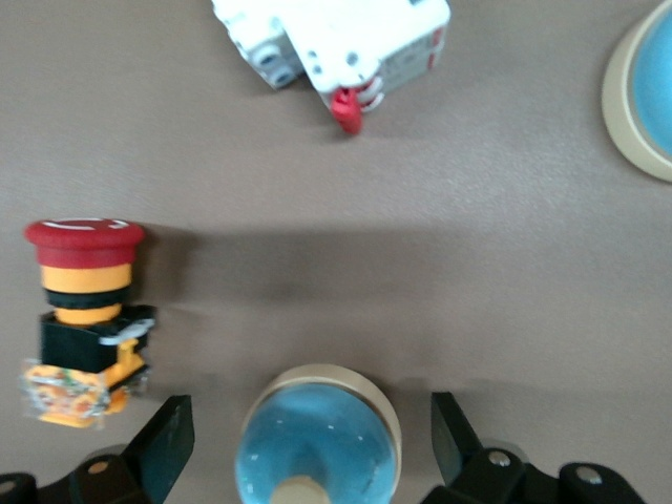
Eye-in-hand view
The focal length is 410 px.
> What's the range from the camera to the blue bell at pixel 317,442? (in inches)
Approximately 5.3 inches.
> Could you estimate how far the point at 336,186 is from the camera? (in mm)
I'd estimate 158 millimetres.
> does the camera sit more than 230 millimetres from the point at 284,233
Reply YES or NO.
NO
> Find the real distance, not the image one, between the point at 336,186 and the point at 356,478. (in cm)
Straight line: 10.4 centimetres.
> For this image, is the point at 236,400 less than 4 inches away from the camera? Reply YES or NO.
NO
